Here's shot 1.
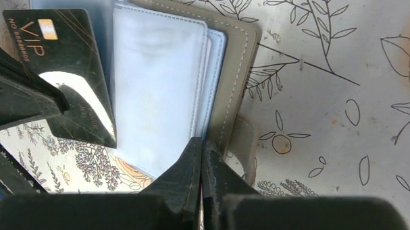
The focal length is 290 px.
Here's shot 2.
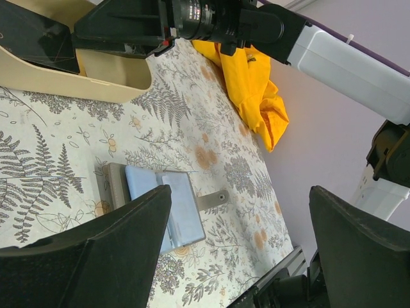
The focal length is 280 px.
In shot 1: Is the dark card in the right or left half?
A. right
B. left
B
